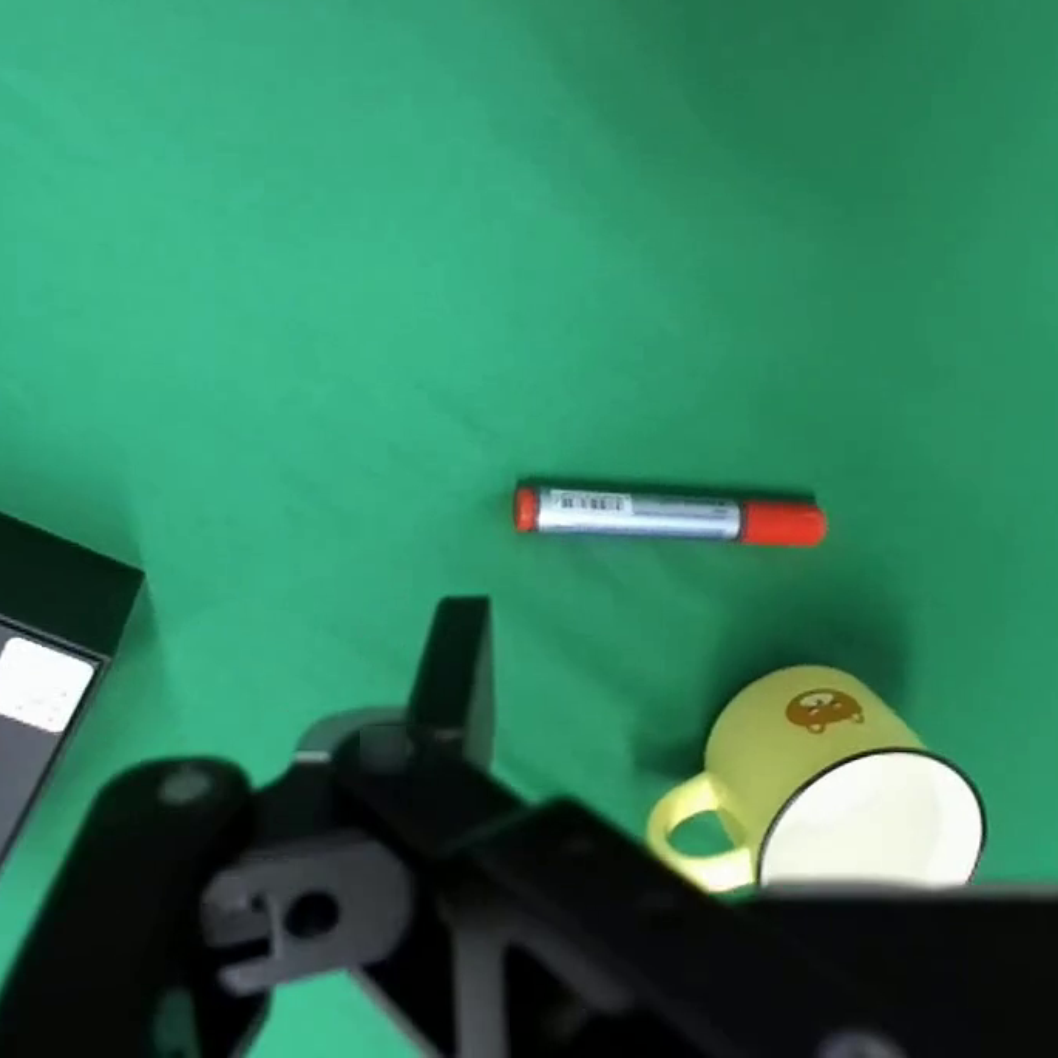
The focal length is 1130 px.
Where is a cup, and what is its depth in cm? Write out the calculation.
Position in the image: (800, 742)
Opposite edges: (682, 782), (960, 772)
Apparent size = sqrt((960 - 682)^2 + (782 - 772)^2) = 278 px
Real size: about 11.4 cm
Depth = focal length * real size / apparent size = 1130 * 11.4 / 278 = 46.3 cm
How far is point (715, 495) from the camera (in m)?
0.465
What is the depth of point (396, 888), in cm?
11.4
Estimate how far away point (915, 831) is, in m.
0.446
